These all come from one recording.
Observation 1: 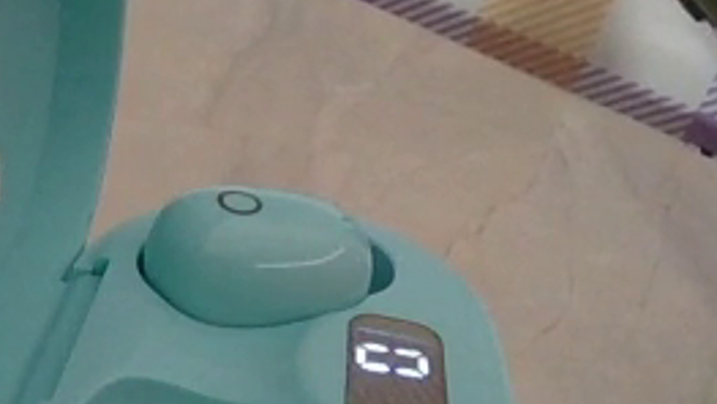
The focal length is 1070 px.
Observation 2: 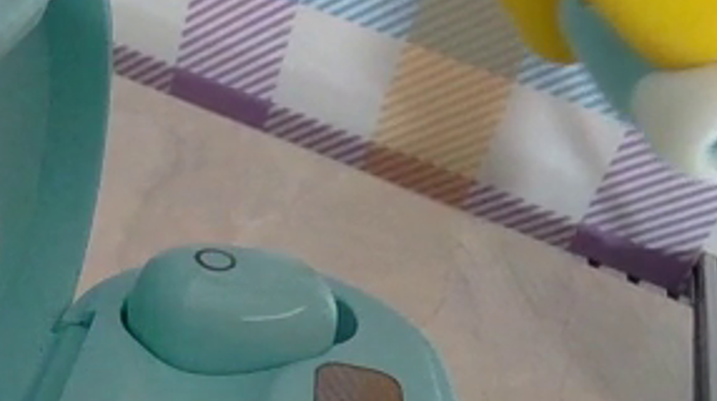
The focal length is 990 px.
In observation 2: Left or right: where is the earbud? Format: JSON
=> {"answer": "left"}
